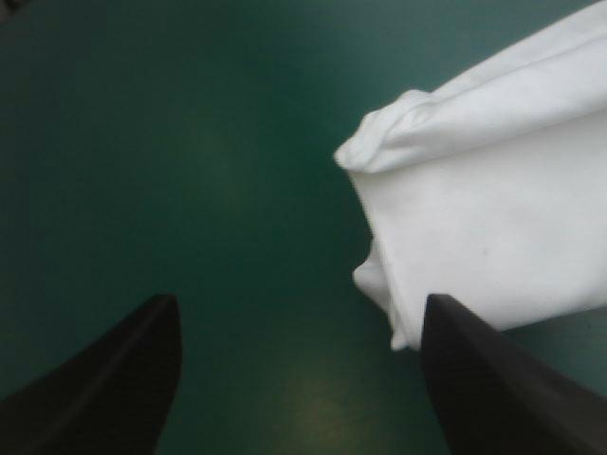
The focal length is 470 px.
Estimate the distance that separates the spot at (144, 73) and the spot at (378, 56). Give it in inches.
8.0 in
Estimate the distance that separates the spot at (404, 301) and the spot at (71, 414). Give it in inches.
9.3 in
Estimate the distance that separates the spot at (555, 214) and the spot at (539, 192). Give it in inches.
0.6 in
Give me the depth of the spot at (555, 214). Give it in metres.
0.267 m
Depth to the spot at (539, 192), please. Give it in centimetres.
27.1 cm
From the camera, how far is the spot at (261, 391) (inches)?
12.9 in
